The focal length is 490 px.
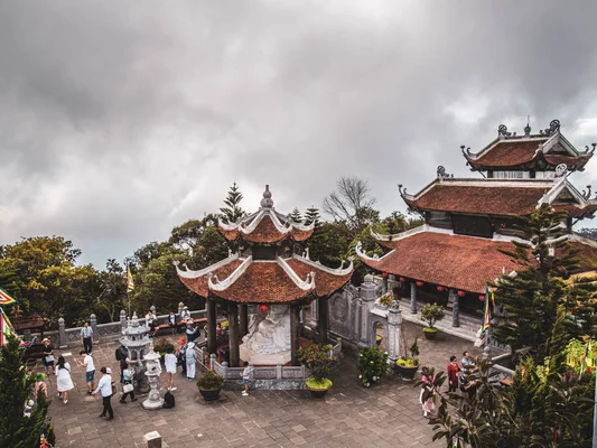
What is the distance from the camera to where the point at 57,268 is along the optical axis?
24510 mm

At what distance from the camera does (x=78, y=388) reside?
16681 millimetres

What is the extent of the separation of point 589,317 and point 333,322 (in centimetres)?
972

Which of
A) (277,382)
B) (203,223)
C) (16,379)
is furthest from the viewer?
(203,223)

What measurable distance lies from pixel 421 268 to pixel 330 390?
10.2 metres

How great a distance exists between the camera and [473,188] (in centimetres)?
2651

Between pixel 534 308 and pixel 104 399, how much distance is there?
12.8 m

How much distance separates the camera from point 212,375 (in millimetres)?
15640

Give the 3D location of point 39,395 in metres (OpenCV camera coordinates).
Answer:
(-5.65, 3.76, 10.90)

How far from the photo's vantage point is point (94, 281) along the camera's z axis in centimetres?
3015

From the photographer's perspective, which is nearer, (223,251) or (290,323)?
(290,323)

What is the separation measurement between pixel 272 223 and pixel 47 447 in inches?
393

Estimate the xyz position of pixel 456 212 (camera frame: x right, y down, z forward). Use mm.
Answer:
(8197, -608, 25388)

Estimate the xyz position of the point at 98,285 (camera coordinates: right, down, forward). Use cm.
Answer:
(-1226, 374, 3048)

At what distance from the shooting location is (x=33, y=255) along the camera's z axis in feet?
80.7

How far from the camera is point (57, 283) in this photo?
24320 mm

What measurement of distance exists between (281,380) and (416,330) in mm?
9603

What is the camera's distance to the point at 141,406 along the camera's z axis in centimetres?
1522

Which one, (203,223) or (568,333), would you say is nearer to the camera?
(568,333)

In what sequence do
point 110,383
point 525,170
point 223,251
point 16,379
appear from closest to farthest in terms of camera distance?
point 16,379
point 110,383
point 525,170
point 223,251

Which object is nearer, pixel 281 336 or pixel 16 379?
pixel 16 379

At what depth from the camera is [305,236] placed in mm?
19077

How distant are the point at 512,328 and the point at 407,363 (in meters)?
3.72
